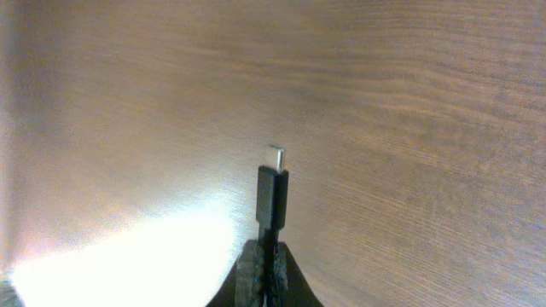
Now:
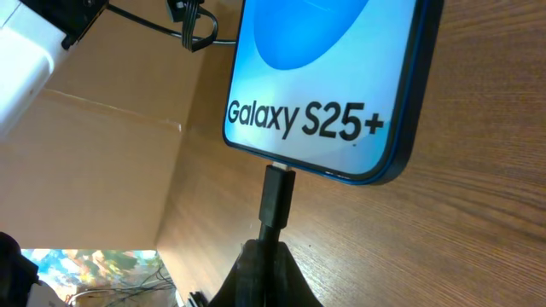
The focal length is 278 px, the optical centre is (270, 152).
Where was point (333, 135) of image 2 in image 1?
moved
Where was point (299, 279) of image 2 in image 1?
on the gripper
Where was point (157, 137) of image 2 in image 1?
out of view
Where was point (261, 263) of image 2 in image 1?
on the gripper
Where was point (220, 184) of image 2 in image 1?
[60, 207]
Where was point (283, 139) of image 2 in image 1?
moved
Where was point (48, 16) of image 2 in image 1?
out of view
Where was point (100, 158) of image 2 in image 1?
out of view
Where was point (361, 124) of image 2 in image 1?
moved
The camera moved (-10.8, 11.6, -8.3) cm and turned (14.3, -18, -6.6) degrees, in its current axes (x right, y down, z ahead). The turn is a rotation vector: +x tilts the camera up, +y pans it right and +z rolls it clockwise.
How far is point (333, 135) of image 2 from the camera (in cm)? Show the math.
Same point in image 1: it moved, so can't triangulate
Depth ≈ 6.9 cm
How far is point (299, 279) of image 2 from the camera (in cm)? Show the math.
Same point in image 1: it moves with the camera, so can't triangulate
Depth ≈ 6.6 cm
